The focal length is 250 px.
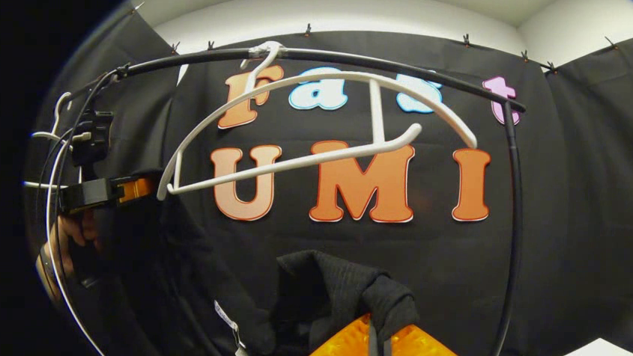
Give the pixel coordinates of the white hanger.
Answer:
(313, 156)

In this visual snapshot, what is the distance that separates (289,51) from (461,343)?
1194 millimetres

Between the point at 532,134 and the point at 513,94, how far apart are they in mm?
258

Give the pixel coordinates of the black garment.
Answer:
(334, 285)

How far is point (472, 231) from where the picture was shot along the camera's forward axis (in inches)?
30.21

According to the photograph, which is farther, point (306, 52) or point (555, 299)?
point (555, 299)

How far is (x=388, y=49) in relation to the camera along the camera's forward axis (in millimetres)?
1004

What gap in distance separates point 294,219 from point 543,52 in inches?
106.86

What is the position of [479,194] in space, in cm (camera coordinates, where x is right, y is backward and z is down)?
(64.2, -79.6, 6.6)

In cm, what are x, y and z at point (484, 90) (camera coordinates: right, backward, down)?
(27.2, -31.3, -18.2)

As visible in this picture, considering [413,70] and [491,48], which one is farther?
[491,48]

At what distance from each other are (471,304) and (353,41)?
149.4cm

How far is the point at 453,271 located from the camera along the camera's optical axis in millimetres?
739

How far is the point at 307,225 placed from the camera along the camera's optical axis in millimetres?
908

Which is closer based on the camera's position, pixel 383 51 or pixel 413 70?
pixel 413 70

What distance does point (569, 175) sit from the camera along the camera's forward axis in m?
0.699

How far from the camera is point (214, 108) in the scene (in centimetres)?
104.5

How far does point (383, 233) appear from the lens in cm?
83.9

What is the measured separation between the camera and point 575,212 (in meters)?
0.633
